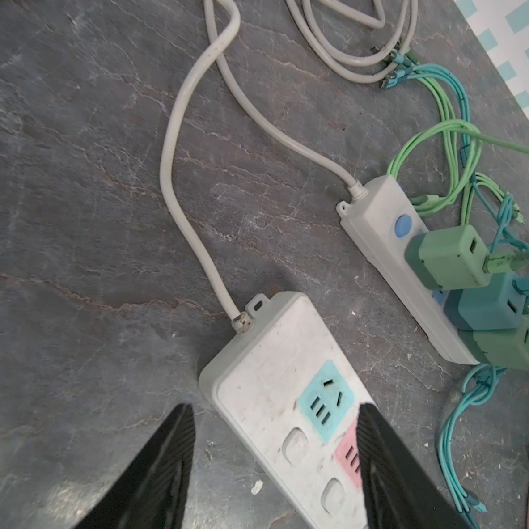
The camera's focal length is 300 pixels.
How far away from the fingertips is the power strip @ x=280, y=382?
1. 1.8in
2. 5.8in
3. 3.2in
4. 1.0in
3. 3.2in
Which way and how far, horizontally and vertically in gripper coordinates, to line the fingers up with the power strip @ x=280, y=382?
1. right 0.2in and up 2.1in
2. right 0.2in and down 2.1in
2. right 0.2in and down 2.1in
